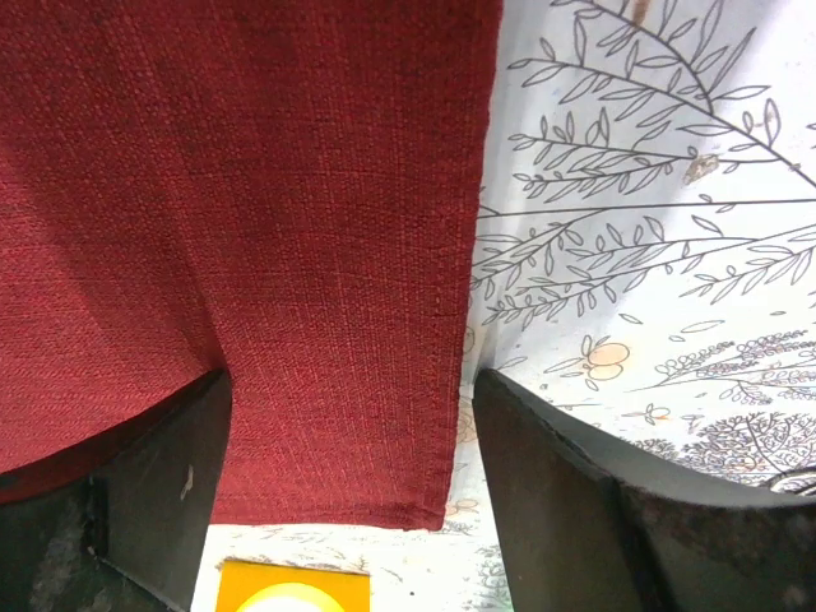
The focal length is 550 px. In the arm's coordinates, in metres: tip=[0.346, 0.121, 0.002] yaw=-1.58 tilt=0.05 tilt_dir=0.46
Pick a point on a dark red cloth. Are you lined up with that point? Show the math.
Dark red cloth: at (144, 190)
Going straight down, the gripper lands at: (351, 380)
Gap right in the image ≈ -0.038 m
Gap up in the image ≈ 0.063 m
Image right, in the arm's axes = (cos(yaw), sin(yaw)) = (cos(-1.58), sin(-1.58)) = (-0.009, -1.000)
Image up, in the arm's axes = (-sin(yaw), cos(yaw)) = (1.000, -0.009)
Move = gap right · image right + gap up · image up = -0.038 · (-0.009, -1.000) + 0.063 · (1.000, -0.009) = (0.063, 0.037) m
New position = tip + move = (0.346, 0.121) + (0.063, 0.037) = (0.409, 0.158) m
Distance to move = √(0.063² + 0.037²) = 0.073 m
Lined up (within 0.02 m)? 0.073 ≥ 0.02, so no
